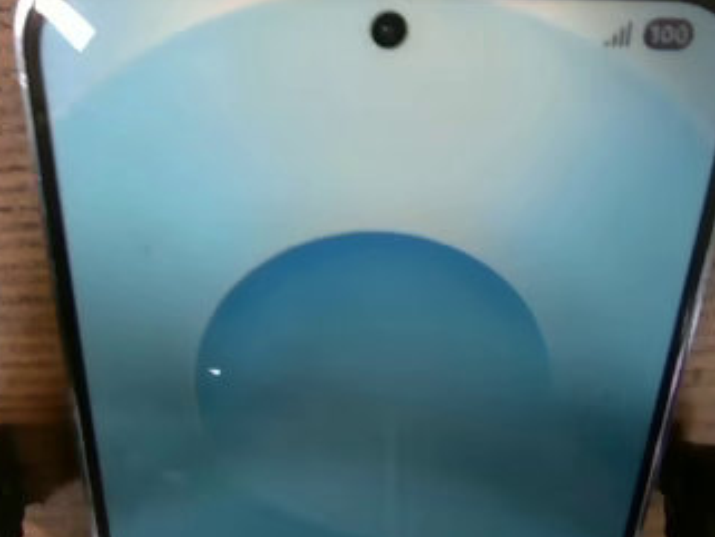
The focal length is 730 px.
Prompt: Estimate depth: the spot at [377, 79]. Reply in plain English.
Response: It's 7.5 cm away.

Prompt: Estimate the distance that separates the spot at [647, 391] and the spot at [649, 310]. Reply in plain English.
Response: Somewhere around 1.2 cm.

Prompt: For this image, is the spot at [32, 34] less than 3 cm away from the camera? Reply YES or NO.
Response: NO

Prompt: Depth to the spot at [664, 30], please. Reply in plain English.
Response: The spot at [664, 30] sits about 7.5 cm away.

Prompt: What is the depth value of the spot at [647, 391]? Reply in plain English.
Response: Around 9.3 cm.

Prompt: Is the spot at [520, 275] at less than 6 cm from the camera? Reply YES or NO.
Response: NO

